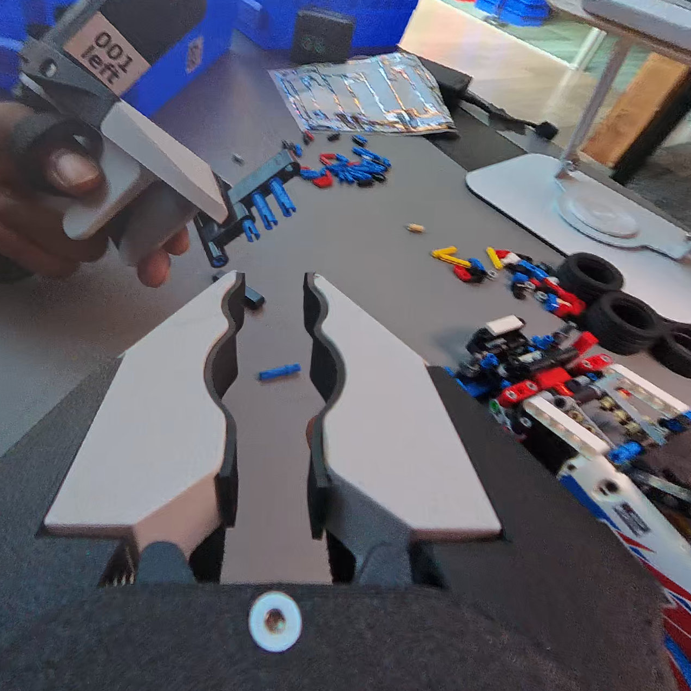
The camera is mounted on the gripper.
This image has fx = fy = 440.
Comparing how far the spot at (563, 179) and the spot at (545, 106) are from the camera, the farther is the spot at (545, 106).
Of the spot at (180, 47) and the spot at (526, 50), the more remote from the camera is the spot at (526, 50).
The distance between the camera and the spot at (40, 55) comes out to 15.5 cm.
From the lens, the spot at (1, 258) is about 21.1 cm away.
